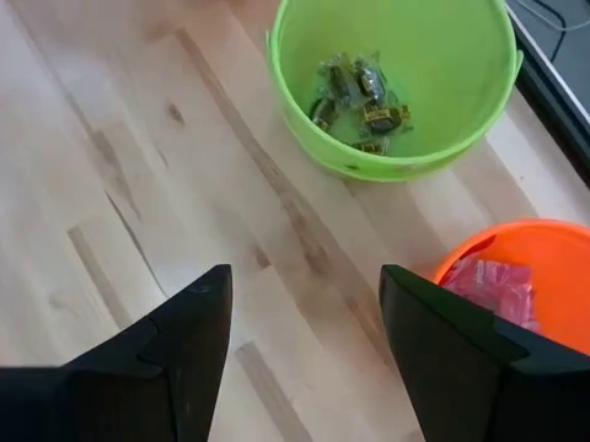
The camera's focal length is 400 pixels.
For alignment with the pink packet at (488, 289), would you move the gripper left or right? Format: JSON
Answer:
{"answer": "right"}
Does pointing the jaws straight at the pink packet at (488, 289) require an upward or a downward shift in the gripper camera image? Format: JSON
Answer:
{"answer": "down"}
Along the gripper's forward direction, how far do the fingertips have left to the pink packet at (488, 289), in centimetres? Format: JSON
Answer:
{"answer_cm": 17}
